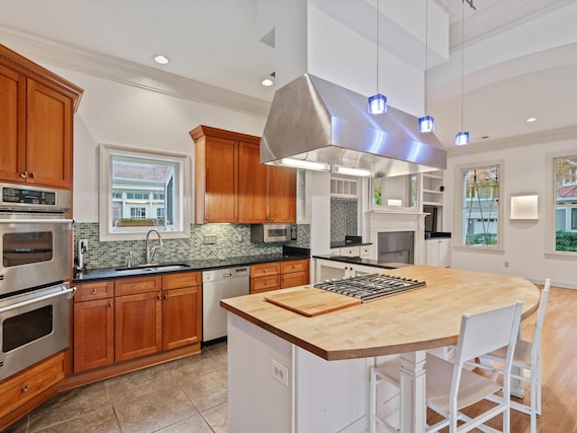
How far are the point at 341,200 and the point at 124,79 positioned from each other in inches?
143

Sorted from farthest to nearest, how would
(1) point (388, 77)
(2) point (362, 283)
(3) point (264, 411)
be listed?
1. (1) point (388, 77)
2. (2) point (362, 283)
3. (3) point (264, 411)

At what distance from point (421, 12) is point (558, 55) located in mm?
1249

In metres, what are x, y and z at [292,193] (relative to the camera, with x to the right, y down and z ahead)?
(0.05, -0.33, 4.25)

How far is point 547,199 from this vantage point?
6.22m

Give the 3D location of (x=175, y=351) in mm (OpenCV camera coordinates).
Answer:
(-1119, 1338, 2976)

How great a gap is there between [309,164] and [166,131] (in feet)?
6.63

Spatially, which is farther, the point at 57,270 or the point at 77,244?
the point at 77,244

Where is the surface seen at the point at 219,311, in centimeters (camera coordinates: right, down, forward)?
(-75, 103, 326)

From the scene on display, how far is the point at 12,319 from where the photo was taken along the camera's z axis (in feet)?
6.36

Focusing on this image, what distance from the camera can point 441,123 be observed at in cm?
558

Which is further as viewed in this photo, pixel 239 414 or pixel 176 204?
pixel 176 204

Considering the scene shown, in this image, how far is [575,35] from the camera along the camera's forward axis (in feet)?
7.95

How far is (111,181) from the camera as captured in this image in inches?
125

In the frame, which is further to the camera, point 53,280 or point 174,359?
point 174,359

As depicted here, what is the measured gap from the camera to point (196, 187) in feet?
12.0

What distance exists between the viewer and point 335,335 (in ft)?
4.23

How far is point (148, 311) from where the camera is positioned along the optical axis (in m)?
2.77

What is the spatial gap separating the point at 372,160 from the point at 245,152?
6.15 feet

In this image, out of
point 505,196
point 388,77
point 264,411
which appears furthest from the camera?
point 505,196

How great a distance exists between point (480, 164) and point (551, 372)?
5523 millimetres

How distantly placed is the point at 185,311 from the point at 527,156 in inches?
286

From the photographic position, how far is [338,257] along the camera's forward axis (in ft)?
12.9
